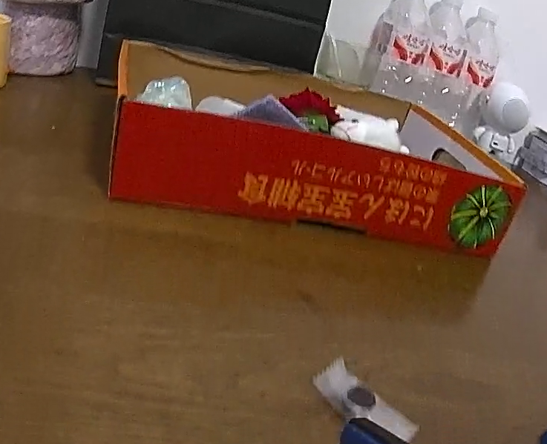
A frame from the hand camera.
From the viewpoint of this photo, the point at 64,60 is 631 mm away.
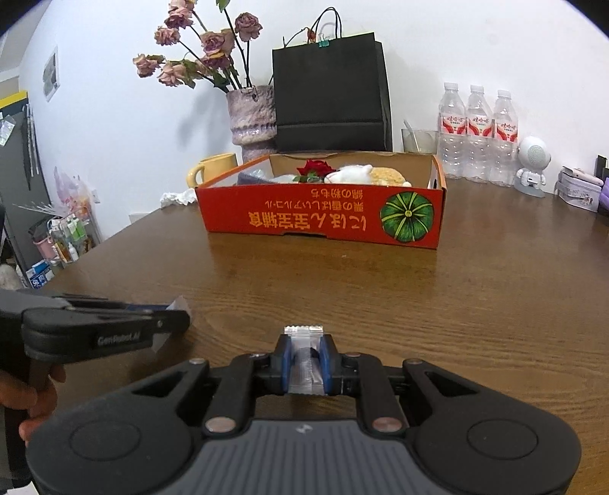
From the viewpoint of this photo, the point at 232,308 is 249 mm away.
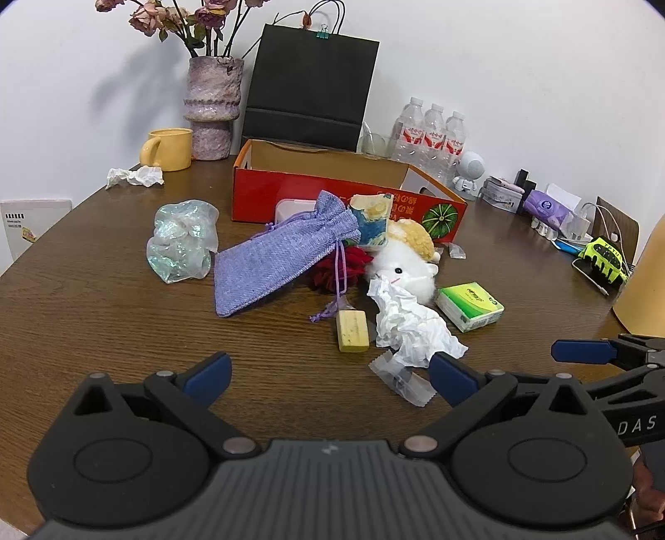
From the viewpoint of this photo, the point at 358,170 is 596 mm away.
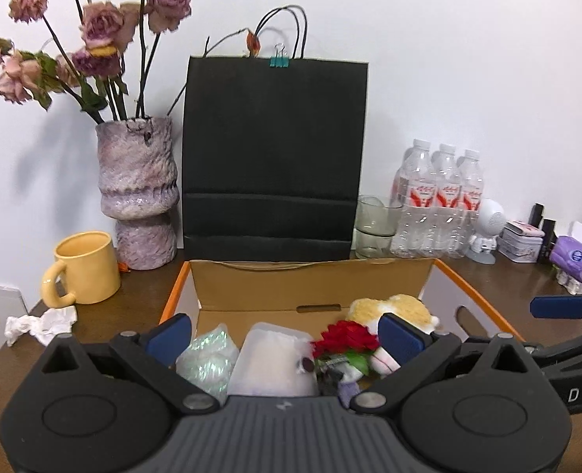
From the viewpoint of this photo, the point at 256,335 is 252 mm away.
